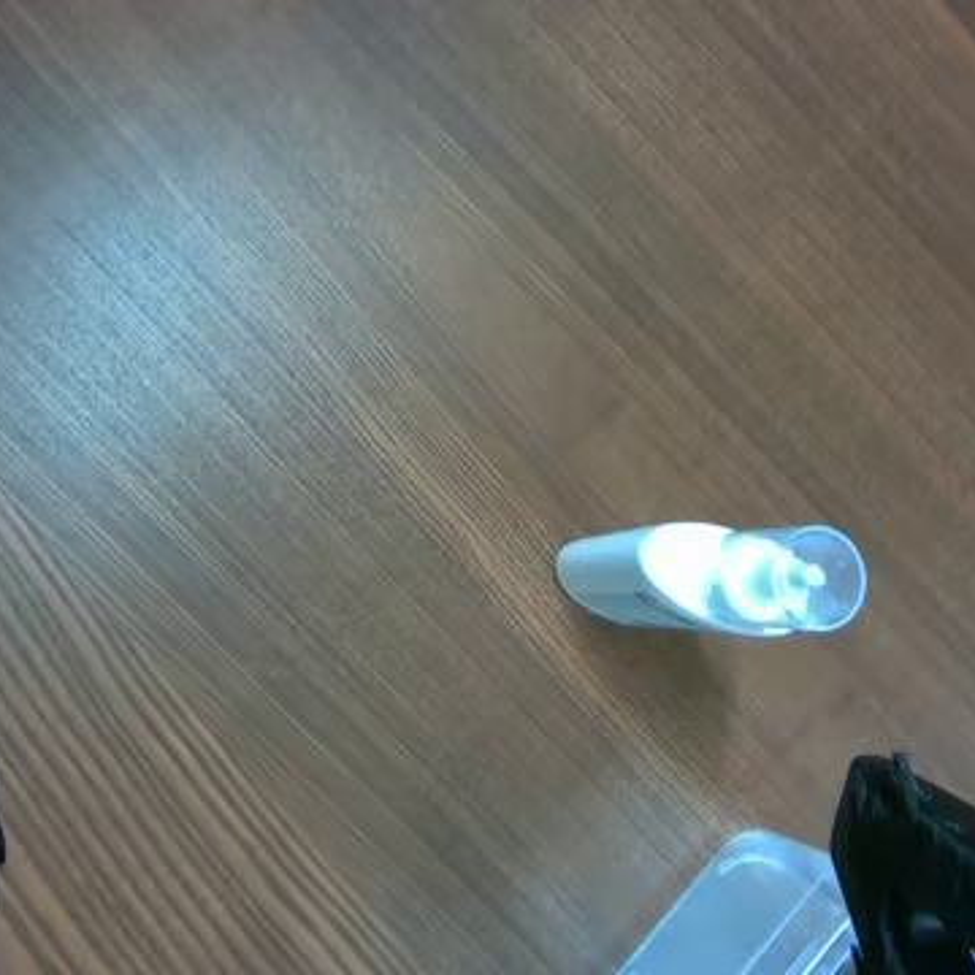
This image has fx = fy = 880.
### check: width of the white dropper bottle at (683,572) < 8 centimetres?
yes

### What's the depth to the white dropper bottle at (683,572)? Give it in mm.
282

